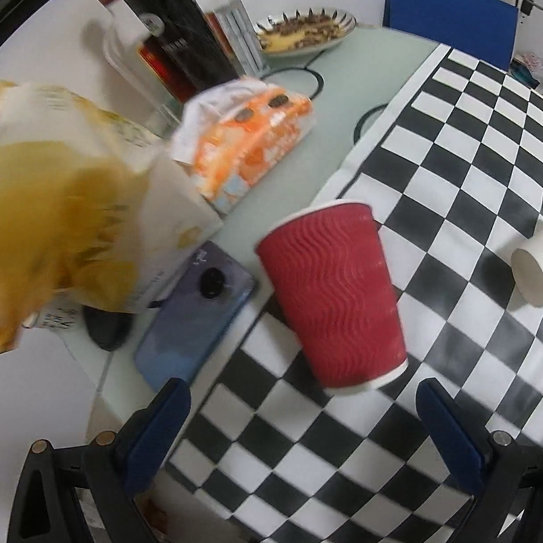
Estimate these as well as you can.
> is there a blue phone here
yes
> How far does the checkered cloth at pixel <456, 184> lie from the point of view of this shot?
218 mm
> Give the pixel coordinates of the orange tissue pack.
<251, 144>
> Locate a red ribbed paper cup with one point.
<333, 295>
